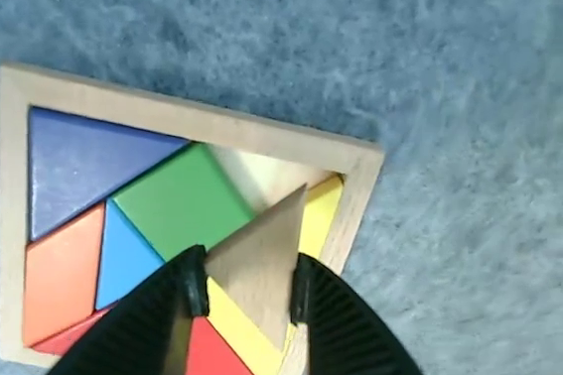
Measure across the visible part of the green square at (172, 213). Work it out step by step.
True size ≈ 3.5 cm
Opposite edges: (143, 234), (226, 176)
Size in pixels = √((226 − 143)² + (234 − 176)²) = 101 px
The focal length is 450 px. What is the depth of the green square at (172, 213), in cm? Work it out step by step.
Distance = focal length × true size / size in pixels = 450 × 3.5 / 101 = 15.6 cm
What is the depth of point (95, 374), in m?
0.08
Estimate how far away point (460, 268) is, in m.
0.17
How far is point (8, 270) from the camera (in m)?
0.16
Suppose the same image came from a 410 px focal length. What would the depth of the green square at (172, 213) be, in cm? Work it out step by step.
Distance = focal length × true size / size in pixels = 410 × 3.5 / 101 = 14.2 cm
